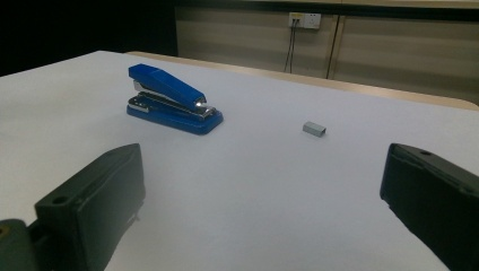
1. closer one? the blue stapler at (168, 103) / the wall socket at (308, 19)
The blue stapler
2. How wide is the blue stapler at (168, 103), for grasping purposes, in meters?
0.056 meters
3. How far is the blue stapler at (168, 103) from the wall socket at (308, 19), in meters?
1.286 meters
